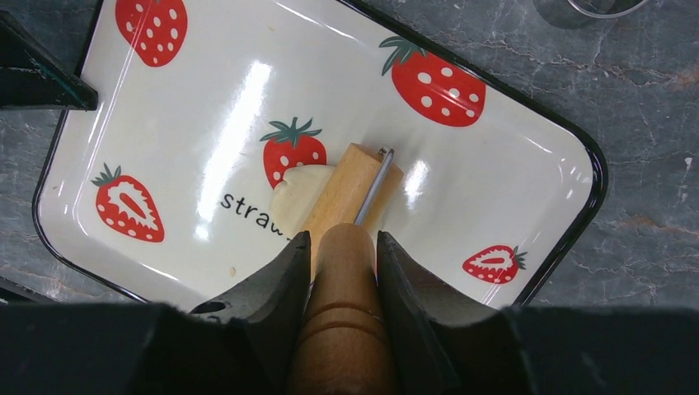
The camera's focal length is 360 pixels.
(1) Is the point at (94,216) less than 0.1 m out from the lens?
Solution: No.
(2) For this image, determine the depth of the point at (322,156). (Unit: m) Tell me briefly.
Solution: The point at (322,156) sits about 0.255 m away.
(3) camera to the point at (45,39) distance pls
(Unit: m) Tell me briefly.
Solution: Roughly 0.251 m.
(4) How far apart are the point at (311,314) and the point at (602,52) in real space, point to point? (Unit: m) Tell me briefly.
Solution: Around 0.256 m.
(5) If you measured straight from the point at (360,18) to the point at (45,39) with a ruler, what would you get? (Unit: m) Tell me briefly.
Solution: I get 0.224 m.
